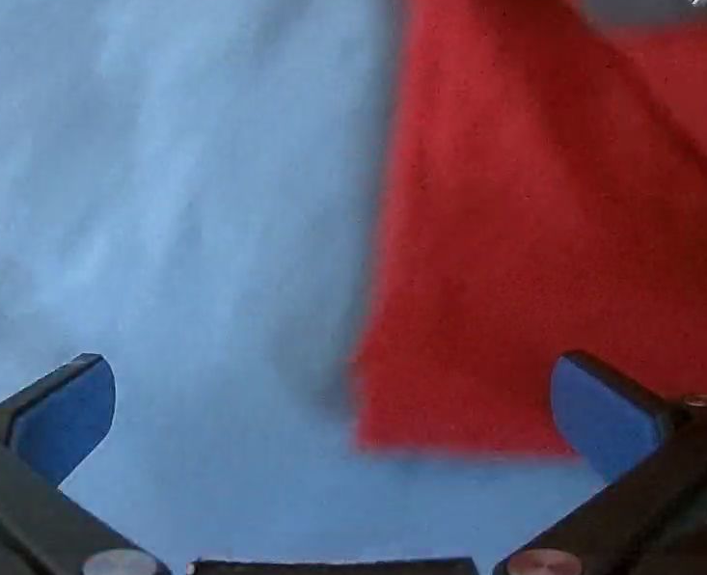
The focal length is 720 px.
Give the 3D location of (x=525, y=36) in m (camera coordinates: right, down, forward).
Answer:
(0.054, -0.077, 0.209)

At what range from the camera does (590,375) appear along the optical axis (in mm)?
124

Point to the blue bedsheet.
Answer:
(2,60)

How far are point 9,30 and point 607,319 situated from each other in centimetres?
20.0

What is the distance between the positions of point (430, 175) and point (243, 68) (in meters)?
0.063

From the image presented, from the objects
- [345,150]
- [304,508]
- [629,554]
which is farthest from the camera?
[345,150]

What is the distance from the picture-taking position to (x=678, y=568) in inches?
2.40

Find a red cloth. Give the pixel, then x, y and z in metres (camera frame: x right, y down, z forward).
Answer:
(678, 203), at (0.095, -0.022, 0.194)

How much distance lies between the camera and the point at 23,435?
0.330ft

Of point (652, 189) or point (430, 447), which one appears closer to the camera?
point (430, 447)

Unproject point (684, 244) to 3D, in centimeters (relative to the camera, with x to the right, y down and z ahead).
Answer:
(9.5, -1.0, 19.1)

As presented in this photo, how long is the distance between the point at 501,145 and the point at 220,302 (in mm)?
87

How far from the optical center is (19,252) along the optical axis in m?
0.175

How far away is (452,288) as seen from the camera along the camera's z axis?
0.587 ft

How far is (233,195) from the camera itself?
0.602ft

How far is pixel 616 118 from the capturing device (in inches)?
7.95

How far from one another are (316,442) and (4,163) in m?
0.116

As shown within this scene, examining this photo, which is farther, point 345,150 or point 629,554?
point 345,150

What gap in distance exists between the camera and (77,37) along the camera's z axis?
201 mm
